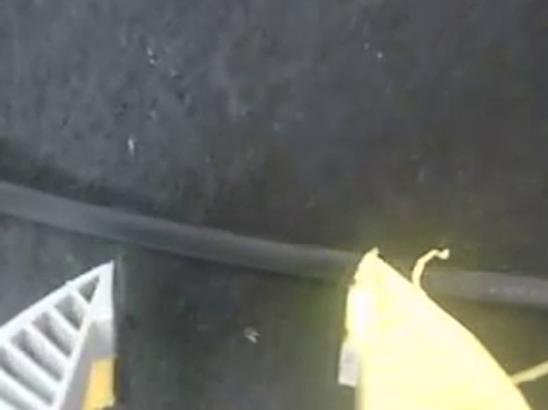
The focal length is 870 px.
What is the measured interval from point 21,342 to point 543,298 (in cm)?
8.0

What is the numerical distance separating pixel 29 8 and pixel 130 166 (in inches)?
1.08

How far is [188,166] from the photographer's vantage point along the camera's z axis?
130 mm

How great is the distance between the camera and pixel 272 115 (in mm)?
131

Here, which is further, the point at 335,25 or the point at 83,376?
the point at 335,25

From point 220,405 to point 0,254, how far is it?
0.04 m

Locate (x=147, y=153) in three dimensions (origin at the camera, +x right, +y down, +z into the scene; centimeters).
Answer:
(-1.9, -0.8, 12.9)

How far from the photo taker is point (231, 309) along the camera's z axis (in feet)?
0.44

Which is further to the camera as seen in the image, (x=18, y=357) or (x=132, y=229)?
(x=132, y=229)

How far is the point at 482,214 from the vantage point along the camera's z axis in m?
0.14

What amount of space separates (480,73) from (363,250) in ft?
0.11

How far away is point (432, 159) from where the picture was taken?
0.14m

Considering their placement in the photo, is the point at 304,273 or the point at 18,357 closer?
the point at 18,357

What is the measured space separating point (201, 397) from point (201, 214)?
2.9 cm

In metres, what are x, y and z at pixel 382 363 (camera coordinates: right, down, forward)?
(0.013, 0.019, 0.107)

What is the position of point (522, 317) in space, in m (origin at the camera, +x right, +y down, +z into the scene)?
(0.039, 0.018, 0.141)

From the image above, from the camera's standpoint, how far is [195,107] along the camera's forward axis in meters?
0.13

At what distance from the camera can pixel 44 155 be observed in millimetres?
127

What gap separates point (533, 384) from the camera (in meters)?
0.14

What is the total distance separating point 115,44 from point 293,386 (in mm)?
60

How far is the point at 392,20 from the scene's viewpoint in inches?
5.14
